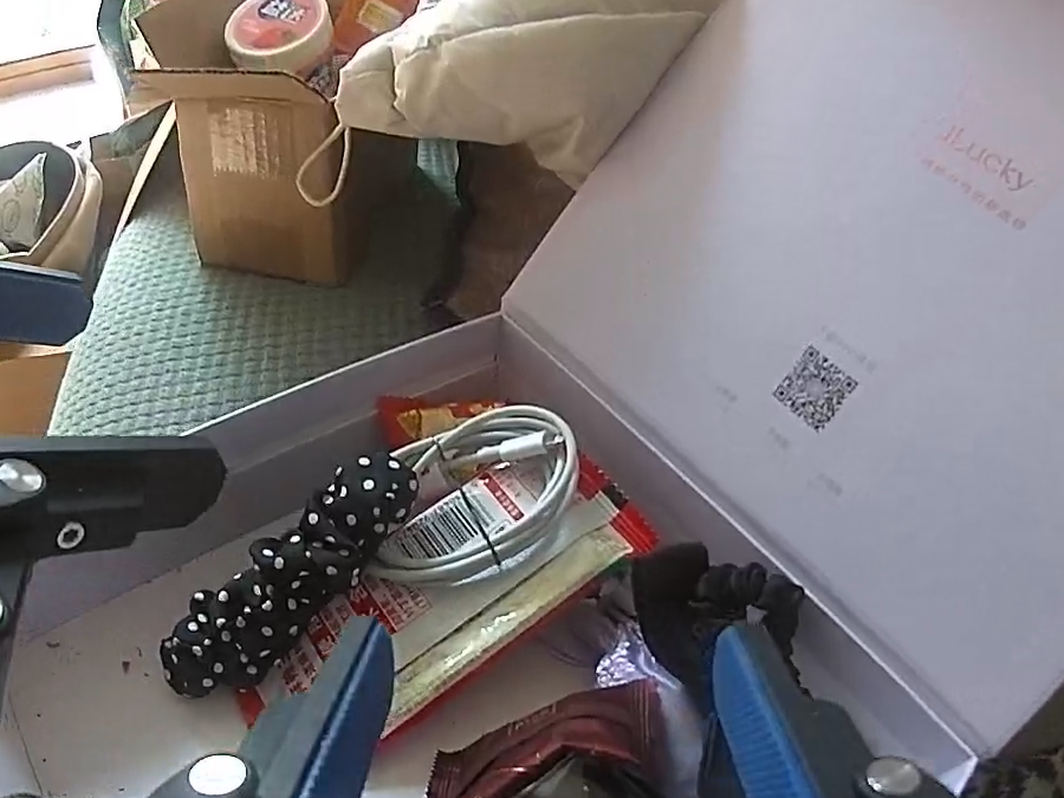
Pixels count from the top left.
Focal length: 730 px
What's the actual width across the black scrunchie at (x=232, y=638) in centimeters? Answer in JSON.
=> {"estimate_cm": 2.8}
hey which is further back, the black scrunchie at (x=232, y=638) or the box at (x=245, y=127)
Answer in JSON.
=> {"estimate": "box"}
